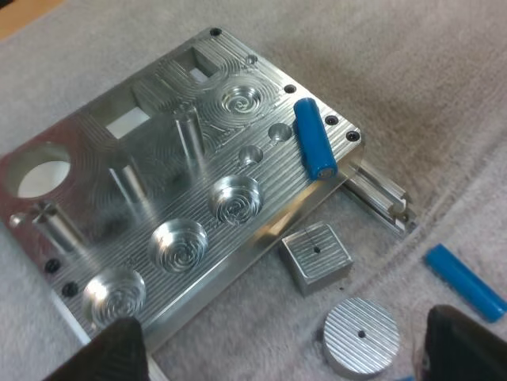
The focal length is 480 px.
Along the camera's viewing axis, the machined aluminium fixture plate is 13.9 inches out.
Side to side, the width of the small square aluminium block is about 1.7 inches.
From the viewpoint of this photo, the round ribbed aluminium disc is 12.7 inches away.
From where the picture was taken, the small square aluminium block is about 13.8 inches away.
